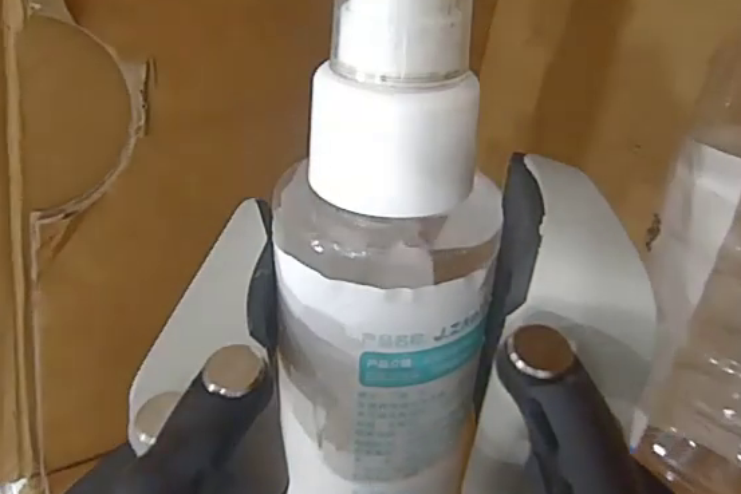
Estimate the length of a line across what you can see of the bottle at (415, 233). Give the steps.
Physical span: about 3.4 cm
Edges: (272, 226), (497, 237)
Span in the image = sqrt((497 - 272)^2 + (237 - 226)^2) = 225 px
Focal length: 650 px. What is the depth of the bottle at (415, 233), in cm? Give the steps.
Depth = focal length * physical span / span in the image = 650 * 3.4 / 225 = 9.8 cm
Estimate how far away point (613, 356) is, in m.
0.087
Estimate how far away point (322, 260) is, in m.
0.093
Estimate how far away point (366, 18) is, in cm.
8.6
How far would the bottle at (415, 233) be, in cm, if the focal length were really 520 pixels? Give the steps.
Depth = focal length * physical span / span in the image = 520 * 3.4 / 225 = 7.9 cm
